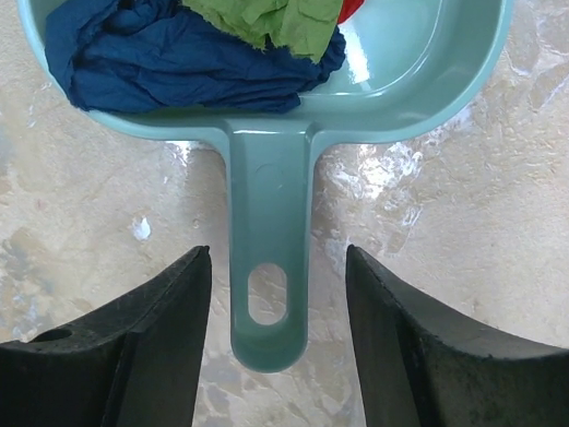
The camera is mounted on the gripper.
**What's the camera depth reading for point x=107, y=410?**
0.061 meters

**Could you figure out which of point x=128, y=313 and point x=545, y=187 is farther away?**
point x=545, y=187

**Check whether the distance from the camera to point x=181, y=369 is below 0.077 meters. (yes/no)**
no

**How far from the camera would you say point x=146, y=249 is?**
0.180 meters

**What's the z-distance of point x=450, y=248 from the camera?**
0.187 meters

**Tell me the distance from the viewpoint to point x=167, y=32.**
0.119 meters

